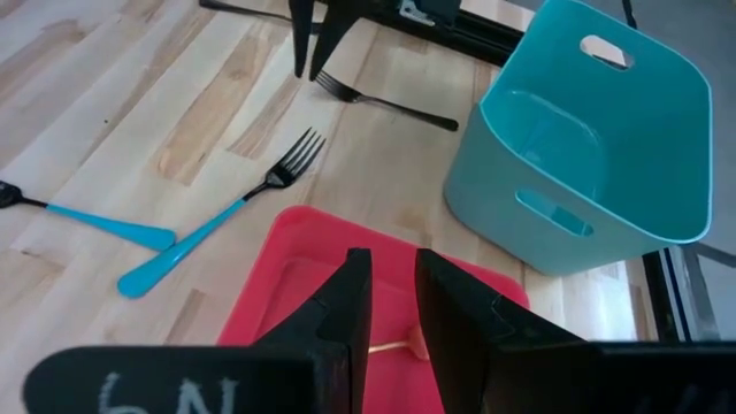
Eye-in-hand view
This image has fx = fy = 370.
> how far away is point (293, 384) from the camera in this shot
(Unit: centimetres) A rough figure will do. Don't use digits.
Four centimetres.
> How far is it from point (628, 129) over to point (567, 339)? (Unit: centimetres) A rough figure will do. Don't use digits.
Fifty-one centimetres.
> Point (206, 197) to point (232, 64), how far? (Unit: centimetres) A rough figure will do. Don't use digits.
Seventeen centimetres.
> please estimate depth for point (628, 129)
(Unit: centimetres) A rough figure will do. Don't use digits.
Forty-six centimetres.
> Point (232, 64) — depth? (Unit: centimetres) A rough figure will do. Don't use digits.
Forty-one centimetres.
